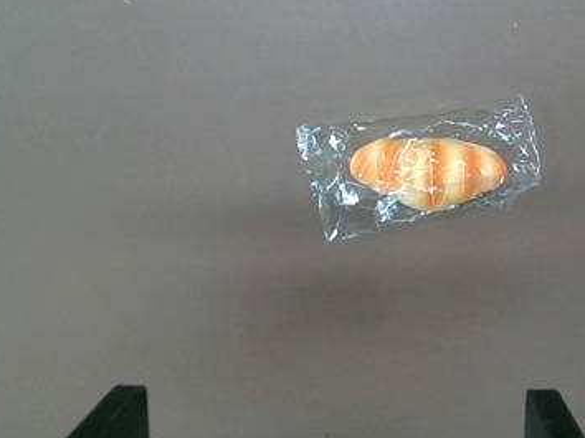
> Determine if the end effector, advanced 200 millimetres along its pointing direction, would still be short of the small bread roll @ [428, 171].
Yep
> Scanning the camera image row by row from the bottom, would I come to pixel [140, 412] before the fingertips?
Yep
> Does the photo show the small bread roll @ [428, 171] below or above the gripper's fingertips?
Above
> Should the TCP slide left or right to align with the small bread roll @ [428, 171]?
Right
